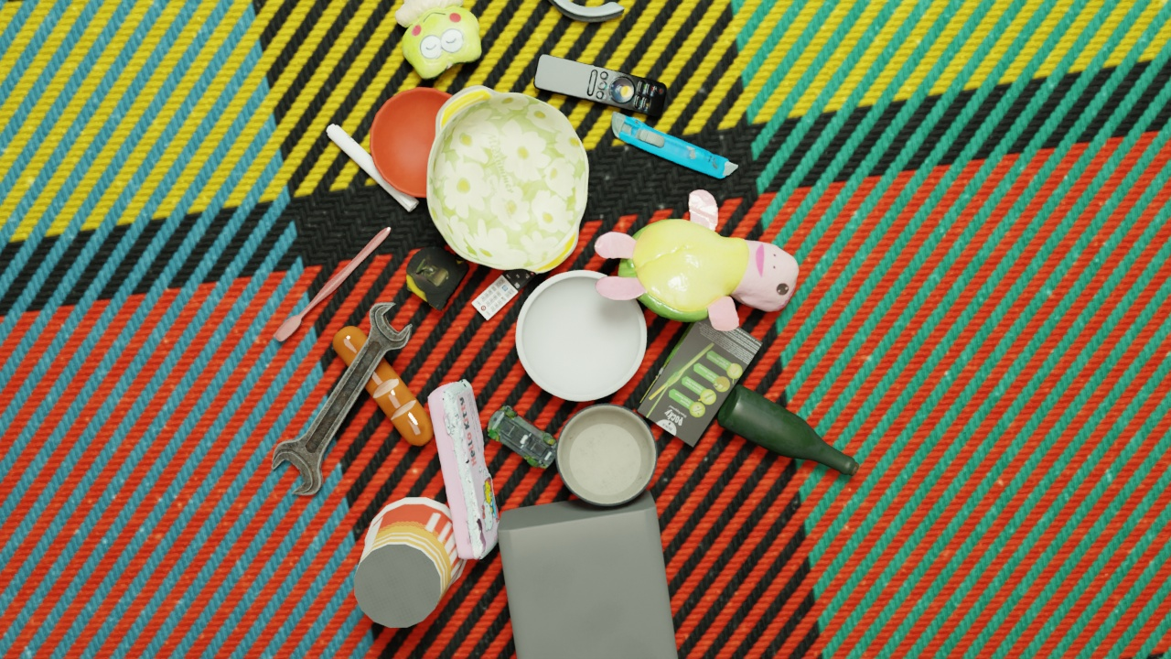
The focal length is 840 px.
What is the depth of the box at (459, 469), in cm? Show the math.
Edges: (447, 383), (481, 558)
True size ~ 20.6 cm
Size in the image = sqrt((481 - 447)**2 + (558 - 383)**2) = 178 px
Distance from the camera = focal length * true size / size in the image = 840 * 20.6 / 178 = 97.2 cm
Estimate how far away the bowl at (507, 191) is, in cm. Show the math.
Edges: (509, 91), (509, 270)
True size ~ 19.8 cm
Size in the image = 270 - 91 = 179 px
Distance from the camera = focal length * true size / size in the image = 840 * 19.8 / 179 = 92.9 cm
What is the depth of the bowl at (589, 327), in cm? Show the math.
Edges: (515, 335), (647, 335)
True size ~ 15.3 cm
Size in the image = 647 - 515 = 132 px
Distance from the camera = focal length * true size / size in the image = 840 * 15.3 / 132 = 97.4 cm
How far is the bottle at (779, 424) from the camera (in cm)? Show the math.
Edges: (724, 402), (857, 470)
True size ~ 17.7 cm
Size in the image = sqrt((857 - 724)**2 + (470 - 402)**2) = 149 px
Distance from the camera = focal length * true size / size in the image = 840 * 17.7 / 149 = 99.8 cm
